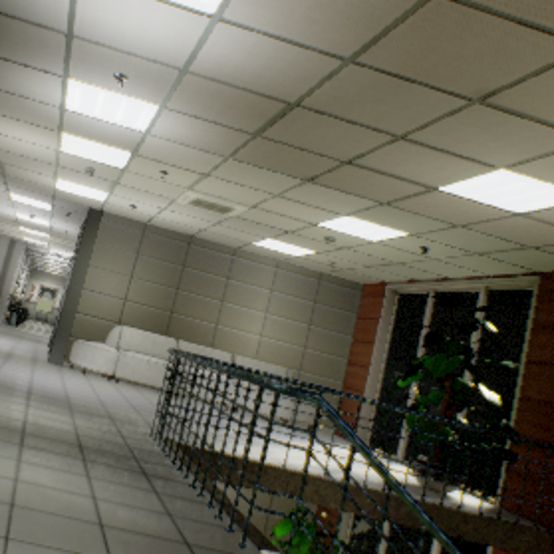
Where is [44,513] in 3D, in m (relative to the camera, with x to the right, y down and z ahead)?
(-1.26, 1.28, 3.31)

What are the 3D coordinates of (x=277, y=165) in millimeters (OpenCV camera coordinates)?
(-57, -1288, 7423)

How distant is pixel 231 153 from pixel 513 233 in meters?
3.49

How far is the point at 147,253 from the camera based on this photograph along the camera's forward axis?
42.8ft

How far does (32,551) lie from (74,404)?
5.08 meters

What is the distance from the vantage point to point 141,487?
454cm

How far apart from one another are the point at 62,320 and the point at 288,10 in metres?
9.66

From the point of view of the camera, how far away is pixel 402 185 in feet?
24.0

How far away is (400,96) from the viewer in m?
5.12

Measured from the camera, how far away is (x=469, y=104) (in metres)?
5.11

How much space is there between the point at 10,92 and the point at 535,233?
620 cm

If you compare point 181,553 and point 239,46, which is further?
point 239,46

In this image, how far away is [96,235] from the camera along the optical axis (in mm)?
12627

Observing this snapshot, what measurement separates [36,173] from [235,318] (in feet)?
17.3

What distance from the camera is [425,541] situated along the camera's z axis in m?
11.1

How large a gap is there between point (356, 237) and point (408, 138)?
439cm

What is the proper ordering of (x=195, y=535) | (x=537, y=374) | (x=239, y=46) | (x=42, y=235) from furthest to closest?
(x=42, y=235) → (x=537, y=374) → (x=239, y=46) → (x=195, y=535)

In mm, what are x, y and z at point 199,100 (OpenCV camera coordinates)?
(-749, -1660, 5859)

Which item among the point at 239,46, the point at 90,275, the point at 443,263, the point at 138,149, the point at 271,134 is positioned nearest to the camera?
the point at 239,46

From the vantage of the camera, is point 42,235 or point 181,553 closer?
point 181,553

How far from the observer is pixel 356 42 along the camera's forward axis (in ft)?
14.5

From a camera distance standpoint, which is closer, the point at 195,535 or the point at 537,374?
the point at 195,535

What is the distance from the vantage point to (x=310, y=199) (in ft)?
28.2
